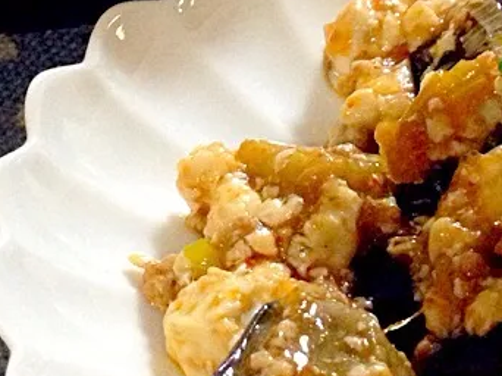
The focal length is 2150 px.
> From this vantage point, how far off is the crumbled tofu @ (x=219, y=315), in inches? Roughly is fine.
13 inches
